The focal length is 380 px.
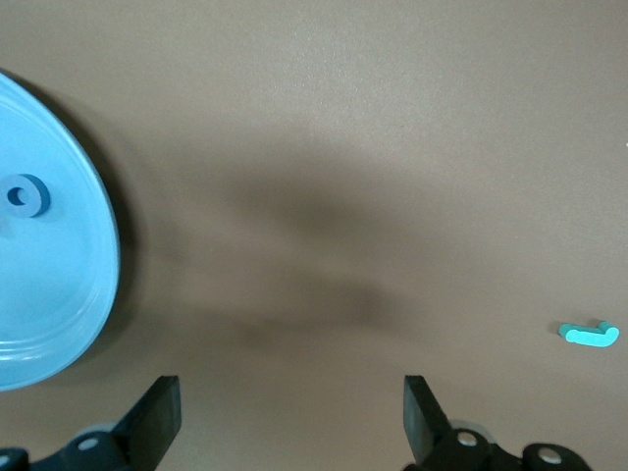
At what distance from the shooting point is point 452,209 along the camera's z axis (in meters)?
0.23

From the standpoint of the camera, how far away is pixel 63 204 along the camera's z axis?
0.721 feet

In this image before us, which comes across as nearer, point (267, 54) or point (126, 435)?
point (126, 435)

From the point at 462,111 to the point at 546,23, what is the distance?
6.0 centimetres

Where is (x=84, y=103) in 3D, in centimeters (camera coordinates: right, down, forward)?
(-13.0, -7.6, 21.1)

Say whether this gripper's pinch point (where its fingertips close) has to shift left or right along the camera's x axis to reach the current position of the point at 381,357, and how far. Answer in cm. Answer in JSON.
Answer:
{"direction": "right", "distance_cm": 5.4}

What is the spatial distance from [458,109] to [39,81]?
0.766 ft

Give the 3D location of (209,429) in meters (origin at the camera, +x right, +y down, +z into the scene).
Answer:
(-0.077, 0.136, 0.271)

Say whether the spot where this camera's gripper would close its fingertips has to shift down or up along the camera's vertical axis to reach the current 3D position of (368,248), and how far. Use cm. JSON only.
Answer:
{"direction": "up", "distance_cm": 5.7}

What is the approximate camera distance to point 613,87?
0.21 metres

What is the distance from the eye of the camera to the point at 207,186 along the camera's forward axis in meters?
0.22

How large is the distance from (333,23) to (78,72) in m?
0.14

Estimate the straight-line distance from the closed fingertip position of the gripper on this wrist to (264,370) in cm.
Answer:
10.1

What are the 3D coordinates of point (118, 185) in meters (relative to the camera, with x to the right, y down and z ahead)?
(-0.118, -0.032, 0.224)

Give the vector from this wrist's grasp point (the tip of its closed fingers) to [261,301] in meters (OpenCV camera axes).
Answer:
(-0.025, -0.022, 0.080)

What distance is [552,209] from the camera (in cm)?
22.9

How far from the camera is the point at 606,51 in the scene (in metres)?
0.20

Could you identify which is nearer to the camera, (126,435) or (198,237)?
(126,435)

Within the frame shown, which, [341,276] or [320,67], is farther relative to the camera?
[341,276]

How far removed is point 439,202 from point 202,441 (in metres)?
0.23

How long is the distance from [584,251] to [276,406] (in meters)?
0.23

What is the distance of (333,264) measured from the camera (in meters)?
0.24

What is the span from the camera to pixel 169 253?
235mm

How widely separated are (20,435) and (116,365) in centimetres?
9.3

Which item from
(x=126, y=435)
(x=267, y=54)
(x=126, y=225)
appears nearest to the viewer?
(x=126, y=435)

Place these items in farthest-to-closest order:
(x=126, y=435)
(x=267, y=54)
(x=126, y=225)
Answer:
(x=126, y=225), (x=267, y=54), (x=126, y=435)

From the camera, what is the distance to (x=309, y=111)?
213 mm
